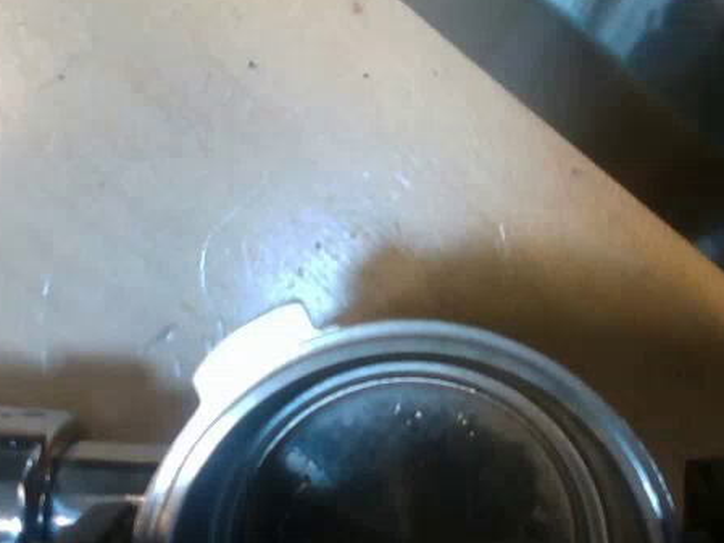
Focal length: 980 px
What's the depth to point (678, 263)? Roughly is fine. Reply in plain English.
=> 15 cm.
how far point (316, 63) from point (415, 397)
Roughly is fine. Reply in plain English.
=> I'd say 5 cm.
Between point (126, 464) and point (697, 142), which is further from where the shot was taken? Reply in plain English.
=> Probably point (126, 464).
How far apart are point (186, 158) and point (697, 142) in real space, point to point? Roughly is fine. Reply in plain English.
=> I'd say 8 cm.
If you stretched a string from point (284, 116) straight to point (678, 263), how long would it be? Roughly is fine. Reply in plain English.
=> Straight line: 6 cm.
